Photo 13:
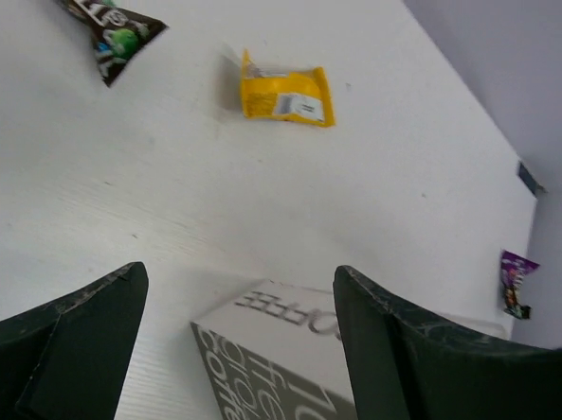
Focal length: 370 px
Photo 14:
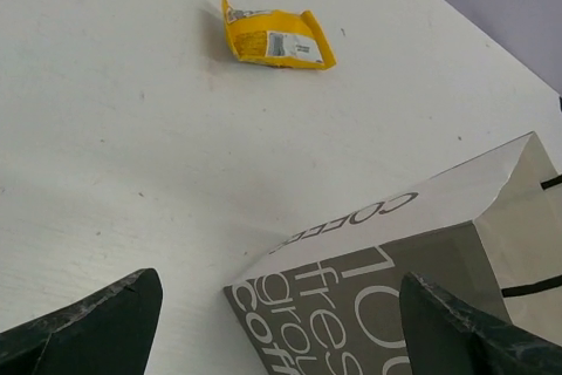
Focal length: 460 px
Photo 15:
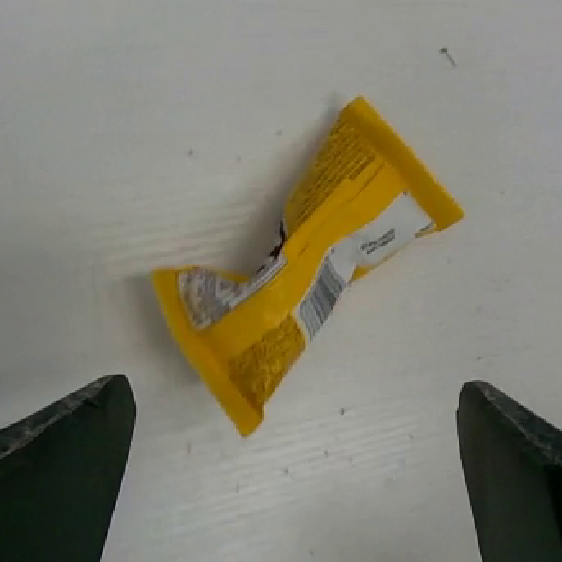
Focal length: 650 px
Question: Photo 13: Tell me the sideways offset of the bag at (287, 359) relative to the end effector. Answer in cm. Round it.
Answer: 3cm right

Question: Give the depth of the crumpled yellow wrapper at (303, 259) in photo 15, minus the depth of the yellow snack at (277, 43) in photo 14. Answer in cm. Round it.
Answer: -19cm

